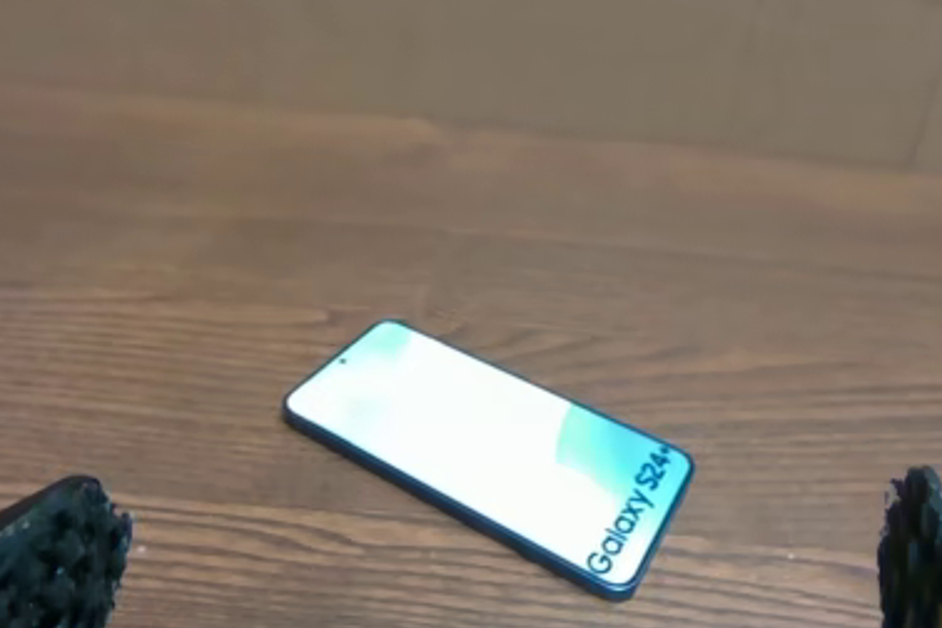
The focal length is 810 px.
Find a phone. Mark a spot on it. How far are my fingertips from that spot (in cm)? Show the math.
Where the fingertips would meet: at (505, 522), depth ≈ 9.5 cm
Phone: at (556, 479), depth ≈ 30.7 cm
Forward = object depth − fingertip depth = 30.7 − 9.5 = 21.2 cm
Right of the fingertips ≈ 1.7 cm
Down from the fingertips ≈ 5.9 cm
Straight-line distance = √(forward² + right² + down²) = √(21.2² + 1.7² + 5.9²) = 22.1 cm
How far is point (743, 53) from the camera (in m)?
0.594
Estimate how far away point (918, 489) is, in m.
0.093
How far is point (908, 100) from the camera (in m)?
0.607
